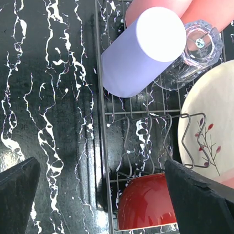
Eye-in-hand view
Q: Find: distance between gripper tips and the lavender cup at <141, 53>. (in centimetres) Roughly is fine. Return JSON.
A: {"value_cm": 13}
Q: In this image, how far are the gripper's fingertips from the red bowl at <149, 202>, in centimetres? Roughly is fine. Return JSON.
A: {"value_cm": 14}
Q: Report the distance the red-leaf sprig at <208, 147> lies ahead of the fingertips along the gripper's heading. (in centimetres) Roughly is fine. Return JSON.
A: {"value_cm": 12}
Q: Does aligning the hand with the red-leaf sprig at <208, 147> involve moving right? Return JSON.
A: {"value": true}
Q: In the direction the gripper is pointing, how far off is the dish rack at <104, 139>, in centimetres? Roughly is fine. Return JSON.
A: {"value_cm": 15}
